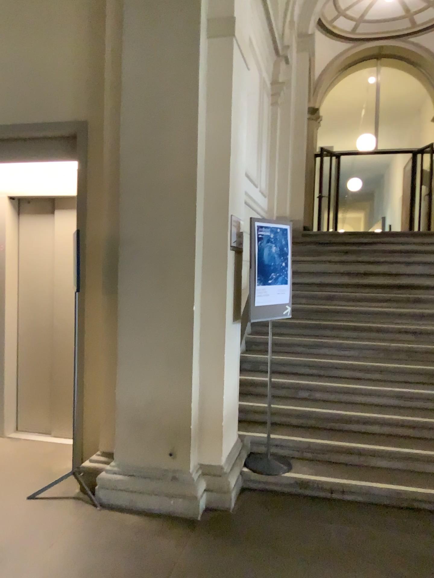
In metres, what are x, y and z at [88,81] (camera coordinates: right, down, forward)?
(-0.98, -1.55, 3.68)

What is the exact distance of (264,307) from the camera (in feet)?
11.4

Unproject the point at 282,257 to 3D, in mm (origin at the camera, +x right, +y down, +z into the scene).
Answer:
(505, -192, 3645)

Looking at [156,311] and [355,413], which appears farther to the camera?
[355,413]

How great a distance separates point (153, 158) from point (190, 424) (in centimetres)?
175

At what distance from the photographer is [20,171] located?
429cm

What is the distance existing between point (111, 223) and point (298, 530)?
7.47 ft

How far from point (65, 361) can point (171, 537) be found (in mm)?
2099

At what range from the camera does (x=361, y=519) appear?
3029 millimetres

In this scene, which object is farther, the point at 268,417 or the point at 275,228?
the point at 268,417

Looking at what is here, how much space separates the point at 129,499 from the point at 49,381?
1725mm

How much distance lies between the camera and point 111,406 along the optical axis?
3.37 meters

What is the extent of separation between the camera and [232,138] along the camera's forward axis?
3188mm

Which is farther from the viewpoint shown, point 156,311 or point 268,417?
point 268,417

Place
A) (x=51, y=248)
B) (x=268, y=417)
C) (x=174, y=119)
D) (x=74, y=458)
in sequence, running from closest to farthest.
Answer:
1. (x=174, y=119)
2. (x=74, y=458)
3. (x=268, y=417)
4. (x=51, y=248)

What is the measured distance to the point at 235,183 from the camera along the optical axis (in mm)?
3203

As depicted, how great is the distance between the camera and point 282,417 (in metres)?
3.98

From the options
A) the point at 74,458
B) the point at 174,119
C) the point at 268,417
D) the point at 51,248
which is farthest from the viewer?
the point at 51,248

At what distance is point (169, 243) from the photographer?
3104 mm

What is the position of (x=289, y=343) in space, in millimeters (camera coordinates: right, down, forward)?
(744, 615, 4875)

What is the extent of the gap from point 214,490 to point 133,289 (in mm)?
1430

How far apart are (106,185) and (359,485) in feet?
9.04

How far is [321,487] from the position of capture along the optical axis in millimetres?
3291
